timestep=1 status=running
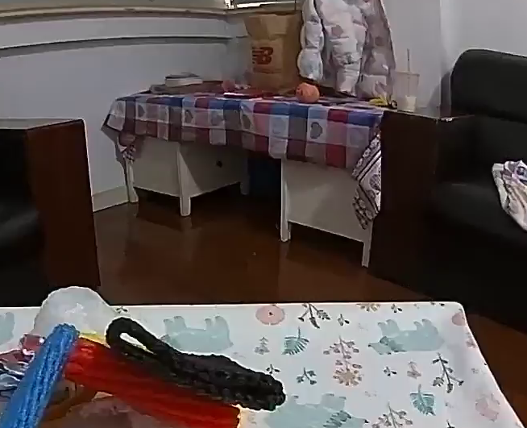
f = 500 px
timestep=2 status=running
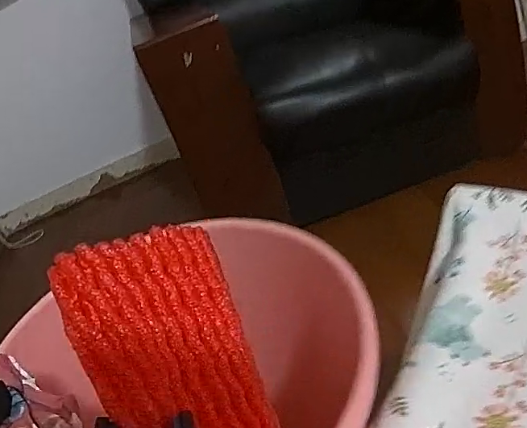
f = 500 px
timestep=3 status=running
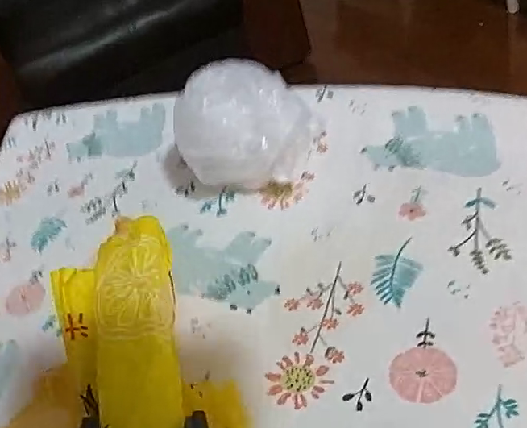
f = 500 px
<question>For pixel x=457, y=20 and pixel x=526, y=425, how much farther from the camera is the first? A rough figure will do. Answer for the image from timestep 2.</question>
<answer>Around 3 feet deeper.</answer>
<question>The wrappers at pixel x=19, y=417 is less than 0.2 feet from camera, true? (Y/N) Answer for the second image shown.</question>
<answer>N.</answer>
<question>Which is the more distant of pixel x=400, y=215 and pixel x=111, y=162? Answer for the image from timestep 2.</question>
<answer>The farther one is pixel x=111, y=162.</answer>
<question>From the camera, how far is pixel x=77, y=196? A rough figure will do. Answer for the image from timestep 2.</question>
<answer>The depth is 6 feet.</answer>
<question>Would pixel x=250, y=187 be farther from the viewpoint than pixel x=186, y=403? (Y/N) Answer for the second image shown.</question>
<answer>Y.</answer>
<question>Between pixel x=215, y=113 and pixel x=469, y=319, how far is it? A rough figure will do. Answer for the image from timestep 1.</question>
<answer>Straight line: 4 feet.</answer>
